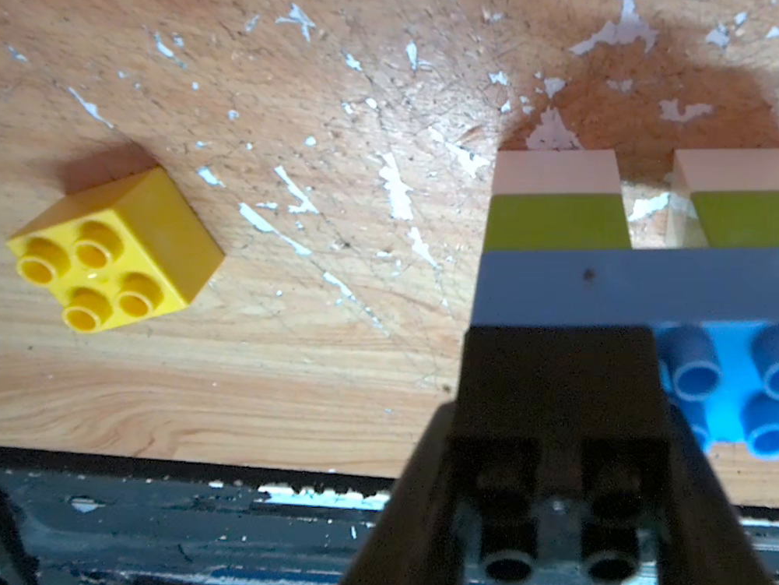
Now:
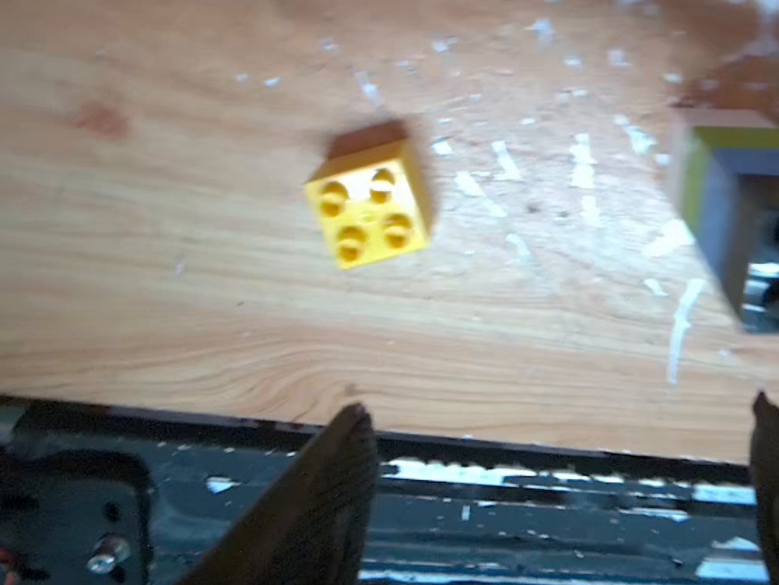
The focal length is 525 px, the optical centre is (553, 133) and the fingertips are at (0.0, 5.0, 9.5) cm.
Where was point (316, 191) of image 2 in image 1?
[21, 249]
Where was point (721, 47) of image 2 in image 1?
[562, 35]
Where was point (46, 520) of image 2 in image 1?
out of view
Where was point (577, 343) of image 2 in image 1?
[436, 384]
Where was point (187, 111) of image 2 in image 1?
out of view
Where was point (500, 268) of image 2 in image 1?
[321, 308]
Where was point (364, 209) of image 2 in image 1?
[86, 270]
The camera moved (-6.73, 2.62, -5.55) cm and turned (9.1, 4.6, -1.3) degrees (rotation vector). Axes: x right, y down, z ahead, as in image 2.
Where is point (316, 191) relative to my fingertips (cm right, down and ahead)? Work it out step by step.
In image 1: (21, 249)
Lens distortion: small
With the camera's turn undone = (21, 249) rotated by (-9.1, -4.6, 1.3) degrees = (-108, 342)
Shift in x = -108 - 316 = -424 px
Pixels from centre = -108 - 553 = -661 px
Depth = (focal length * move right - pixels from centre * move ahead) / shift = (525 * (-6.73) - (-661) * (-5.55)) / (-424) = (-3533.25 - 3668.55) / (-424) = -7201.8 / (-424) = 17.0 cm
Right of the camera = (x - centre x) * depth / focal length = (316 - 553) * 17.0 / 525 = -7.7 cm
Down from the camera = (y - centre y) * depth / focal length = (191 - 133) * 17.0 / 525 = 1.9 cm
Offset = (right, down, depth) - fingertips = (-7.7, 1.9, 17.0) - (0.0, 5.0, 9.5) = (-7.7, -3.1, 7.5) cm
If I closed now, would that point be between the fingertips? no
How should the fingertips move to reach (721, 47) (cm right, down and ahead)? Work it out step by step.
In image 1: (562, 35)
Lens distortion: small
With the camera's turn undone = (562, 35) rotated by (-9.1, -4.6, 1.3) degrees = (521, 119)
Shift in x = 521 - 721 = -200 px
Pixels from centre = 521 - 553 = -32 px
Depth = (focal length * move right - pixels from centre * move ahead) / shift = (525 * (-6.73) - (-32) * (-5.55)) / (-200) = (-3533.25 - 177.6) / (-200) = -3710.85 / (-200) = 18.6 cm
Right of the camera ≈ 6.0 cm
Down from the camera ≈ -2.8 cm
Offset = (right, down, depth) - fingertips = (6.0, -2.8, 18.6) - (0.0, 5.0, 9.5) = (6.0, -7.8, 9.1) cm
If I closed now, would that point be between the fingertips? no
